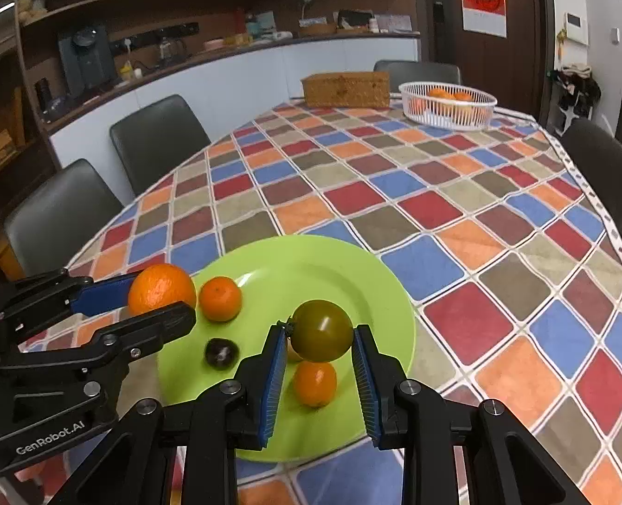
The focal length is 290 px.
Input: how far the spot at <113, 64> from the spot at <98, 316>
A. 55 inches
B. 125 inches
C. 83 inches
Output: A
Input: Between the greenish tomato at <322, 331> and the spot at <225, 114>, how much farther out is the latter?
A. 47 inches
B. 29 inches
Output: A
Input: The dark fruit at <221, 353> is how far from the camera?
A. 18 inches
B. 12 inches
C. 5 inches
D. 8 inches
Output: D
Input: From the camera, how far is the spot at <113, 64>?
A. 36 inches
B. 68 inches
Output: A
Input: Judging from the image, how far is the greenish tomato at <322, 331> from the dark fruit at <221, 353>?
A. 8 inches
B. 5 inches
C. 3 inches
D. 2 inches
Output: B
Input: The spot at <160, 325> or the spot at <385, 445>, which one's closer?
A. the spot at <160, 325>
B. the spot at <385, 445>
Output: B
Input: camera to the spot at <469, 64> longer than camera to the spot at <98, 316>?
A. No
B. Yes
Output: B
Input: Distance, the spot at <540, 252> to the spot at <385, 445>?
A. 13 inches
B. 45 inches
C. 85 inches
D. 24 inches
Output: A
